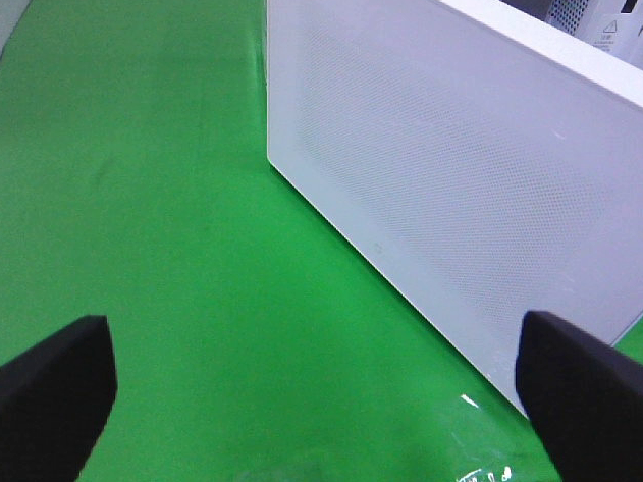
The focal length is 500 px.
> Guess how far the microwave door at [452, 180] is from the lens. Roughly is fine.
Roughly 13 inches.
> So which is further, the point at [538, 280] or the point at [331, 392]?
The point at [331, 392].
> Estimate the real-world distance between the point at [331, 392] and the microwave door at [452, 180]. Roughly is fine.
Roughly 7 inches.
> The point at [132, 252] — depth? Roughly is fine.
Roughly 19 inches.
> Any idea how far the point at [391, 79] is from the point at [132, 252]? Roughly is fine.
Roughly 11 inches.
